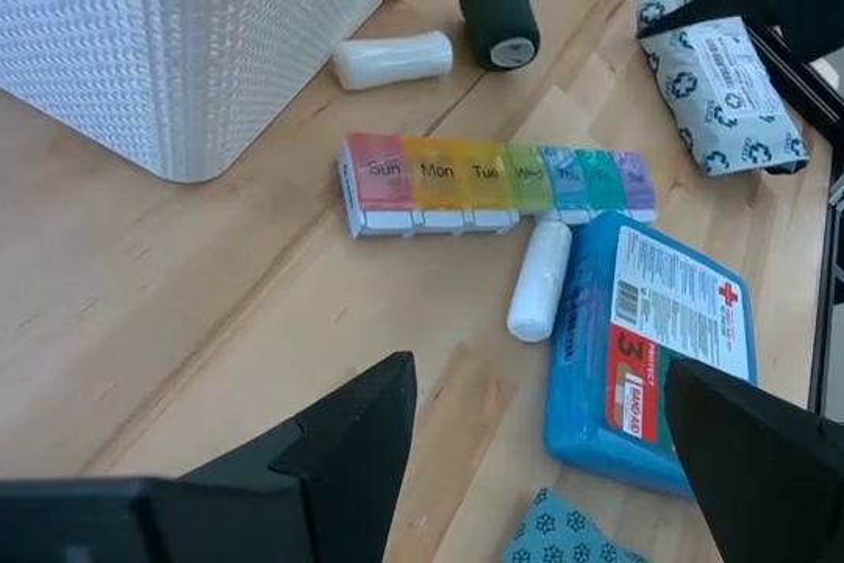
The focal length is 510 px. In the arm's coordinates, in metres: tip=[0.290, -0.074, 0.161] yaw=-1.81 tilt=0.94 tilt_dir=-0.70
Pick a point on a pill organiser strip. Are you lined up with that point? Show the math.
Pill organiser strip: at (499, 186)
Going straight down, the gripper lands at: (340, 461)
Error right in the image ≈ 0.069 m
Error up in the image ≈ 0.162 m
Image right, in the arm's axes = (cos(yaw), sin(yaw)) = (cos(-1.81), sin(-1.81)) = (-0.237, -0.972)
Image up, in the arm's axes = (-sin(yaw), cos(yaw)) = (0.972, -0.237)
Move = error right × image right + error up × image up = 0.069 × (-0.237, -0.972) + 0.162 × (0.972, -0.237) = (0.141, -0.105) m
Goal = tip + move = (0.290, -0.074) + (0.141, -0.105) = (0.431, -0.179) m
Length of the move = √(0.141² + (-0.105)²) = 0.176 m
Lined up (within 0.02 m)? 0.176 ≥ 0.02, so no
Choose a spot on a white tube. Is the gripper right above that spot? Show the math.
White tube: at (393, 60)
Going straight down, the gripper lands at: (340, 461)
Error right in the image ≈ -0.006 m (measured in the arm's xy plane; from this camera angle, the point appears right of the landing spot)
Error up in the image ≈ 0.232 m
Image right, in the arm's axes = (cos(yaw), sin(yaw)) = (cos(-1.81), sin(-1.81)) = (-0.237, -0.972)
Image up, in the arm's axes = (-sin(yaw), cos(yaw)) = (0.972, -0.237)
Move = error right × image right + error up × image up = -0.006 × (-0.237, -0.972) + 0.232 × (0.972, -0.237) = (0.227, -0.049) m
Goal = tip + move = (0.290, -0.074) + (0.227, -0.049) = (0.517, -0.123) m
Length of the move = √(0.227² + (-0.049)²) = 0.232 m
Lined up (within 0.02 m)? 0.232 ≥ 0.02, so no
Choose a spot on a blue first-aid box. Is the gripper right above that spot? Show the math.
Blue first-aid box: at (647, 360)
Going straight down, the gripper lands at: (340, 461)
Error right in the image ≈ 0.153 m
Error up in the image ≈ 0.058 m
Image right, in the arm's axes = (cos(yaw), sin(yaw)) = (cos(-1.81), sin(-1.81)) = (-0.237, -0.972)
Image up, in the arm's axes = (-sin(yaw), cos(yaw)) = (0.972, -0.237)
Move = error right × image right + error up × image up = 0.153 × (-0.237, -0.972) + 0.058 × (0.972, -0.237) = (0.020, -0.162) m
Goal = tip + move = (0.290, -0.074) + (0.020, -0.162) = (0.310, -0.236) m
Length of the move = √(0.020² + (-0.162)²) = 0.163 m
Lined up (within 0.02 m)? 0.163 ≥ 0.02, so no
